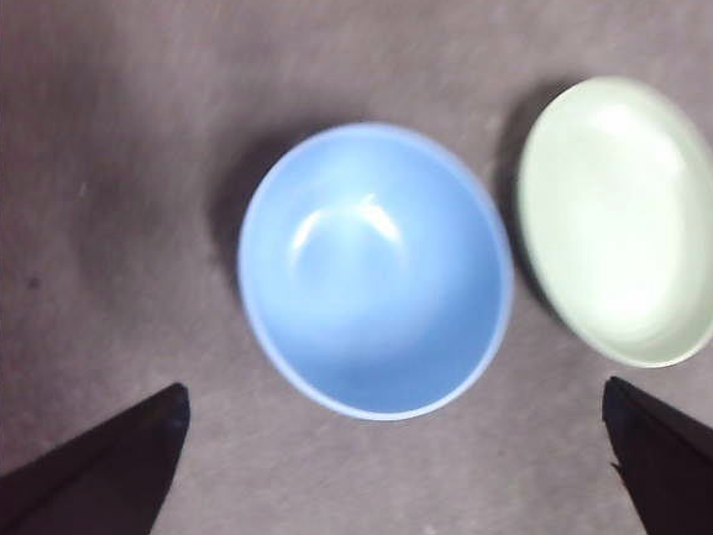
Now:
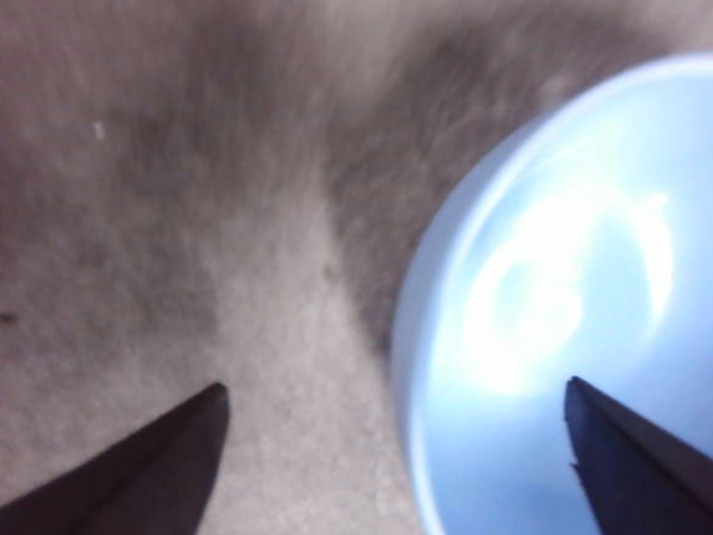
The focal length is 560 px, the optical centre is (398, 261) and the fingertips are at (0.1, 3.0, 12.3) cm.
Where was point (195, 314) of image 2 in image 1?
[137, 282]
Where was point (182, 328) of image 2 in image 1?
[129, 290]
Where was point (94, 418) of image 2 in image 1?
[79, 339]
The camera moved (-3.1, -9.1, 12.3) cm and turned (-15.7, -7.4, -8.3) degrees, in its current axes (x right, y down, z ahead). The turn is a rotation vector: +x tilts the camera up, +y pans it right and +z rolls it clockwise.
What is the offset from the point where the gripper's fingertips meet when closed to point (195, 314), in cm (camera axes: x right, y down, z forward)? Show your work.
Match in image 1: (137, 282)
Lens distortion: small
Corrected for the turn = (137, 282) rotated by (15.7, 7.4, 8.3) degrees = (224, 96)
Parallax in y = 96 - 314 = -218 px
Pixels from centre = 96 - 261 = -165 px
Depth = (focal length * move down - pixels from centre * move ahead) / parallax = (560 * (-9.1) - (-165) * 12.3) / (-218) = (-5096 - (-2029.5)) / (-218) = -3066.5 / (-218) = 14.1 cm
Right of the camera = (x - centre x) * depth / focal length = (195 - 398) * 14.1 / 560 = -5.1 cm
Down from the camera = (y - centre y) * depth / focal length = (314 - 261) * 14.1 / 560 = 1.3 cm
Offset = (right, down, depth) - fingertips = (-5.1, 1.3, 14.1) - (0.1, 3.0, 12.3) = (-5.2, -1.7, 1.8) cm
Is that point where the fingertips would close? no
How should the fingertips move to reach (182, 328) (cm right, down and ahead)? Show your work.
Match in image 1: (129, 290)
Lens distortion: small
Corrected for the turn = (129, 290) rotated by (15.7, 7.4, 8.3) degrees = (216, 103)
Parallax in y = 103 - 328 = -225 px
Pixels from centre = 103 - 261 = -158 px
Depth = (focal length * move down - pixels from centre * move ahead) / parallax = (560 * (-9.1) - (-158) * 12.3) / (-225) = (-5096 - (-1943.4)) / (-225) = -3152.6 / (-225) = 14.0 cm
Right of the camera = (x - centre x) * depth / focal length = (182 - 398) * 14.0 / 560 = -5.4 cm
Down from the camera = (y - centre y) * depth / focal length = (328 - 261) * 14.0 / 560 = 1.7 cm
Offset = (right, down, depth) - fingertips = (-5.4, 1.7, 14.0) - (0.1, 3.0, 12.3) = (-5.5, -1.3, 1.7) cm
Is that point where the fingertips would close? no
